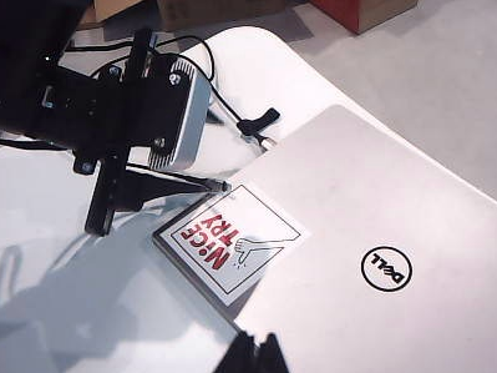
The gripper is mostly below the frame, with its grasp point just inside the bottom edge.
Projected onto the approach axis, the distance from the fingertips to the laptop at (444, 262) comes to 27.2cm.
For the fingers to line up with the laptop at (444, 262), the hand should shift 10.8cm to the right.
